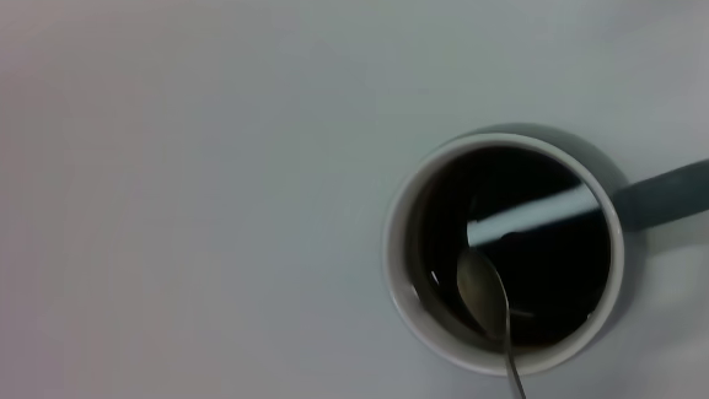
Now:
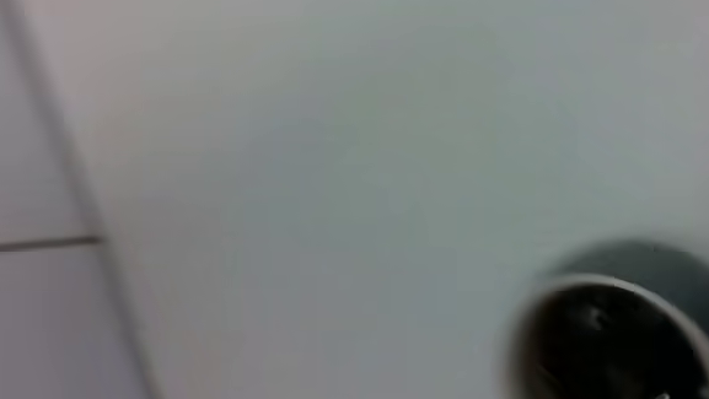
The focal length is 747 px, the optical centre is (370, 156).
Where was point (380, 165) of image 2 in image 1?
[294, 61]
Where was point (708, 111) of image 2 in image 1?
[629, 23]
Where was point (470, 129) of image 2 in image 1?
[394, 29]
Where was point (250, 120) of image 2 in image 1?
[152, 6]
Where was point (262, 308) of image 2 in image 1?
[145, 210]
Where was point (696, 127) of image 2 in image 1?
[616, 38]
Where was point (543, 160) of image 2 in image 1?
[465, 64]
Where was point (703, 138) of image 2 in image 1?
[622, 49]
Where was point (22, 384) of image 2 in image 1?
out of view
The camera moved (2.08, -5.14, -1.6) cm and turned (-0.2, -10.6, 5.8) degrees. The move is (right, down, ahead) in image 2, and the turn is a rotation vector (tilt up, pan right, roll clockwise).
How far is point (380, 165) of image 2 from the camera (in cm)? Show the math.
In image 1: (294, 61)
Lens distortion: small
With the camera's turn undone = (294, 61) rotated by (0.2, 10.6, -5.8) degrees = (423, 60)
Shift in y = 60 - 165 = -105 px
Pixels from centre = 60 - 156 = -96 px
Depth = (focal length * move down - pixels from centre * move ahead) / shift = (747 * (-5.14) - (-96) * (-1.6)) / (-105) = (-3839.58 - 153.6) / (-105) = -3993.18 / (-105) = 38.0 cm
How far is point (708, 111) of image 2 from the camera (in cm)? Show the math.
In image 1: (629, 23)
Lens distortion: small
With the camera's turn undone = (629, 23) rotated by (0.2, 10.6, -5.8) degrees = (780, -26)
Shift in y = -26 - 111 = -137 px
Pixels from centre = -26 - 156 = -182 px
Depth = (focal length * move down - pixels from centre * move ahead) / shift = (747 * (-5.14) - (-182) * (-1.6)) / (-137) = (-3839.58 - 291.2) / (-137) = -4130.78 / (-137) = 30.2 cm
